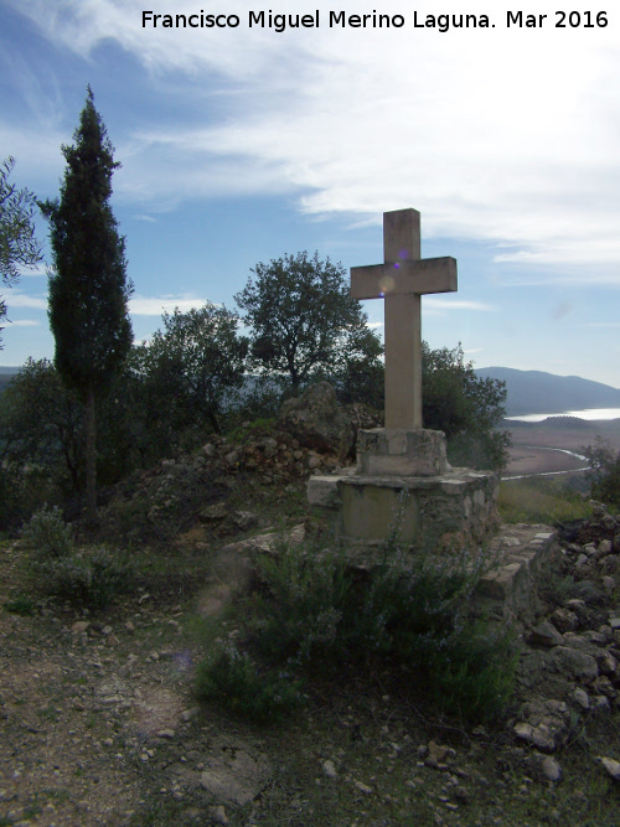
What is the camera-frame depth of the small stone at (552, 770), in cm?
332.0
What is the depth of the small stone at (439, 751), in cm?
346.9
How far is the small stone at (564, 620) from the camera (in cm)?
509.8
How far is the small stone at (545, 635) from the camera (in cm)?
468.4
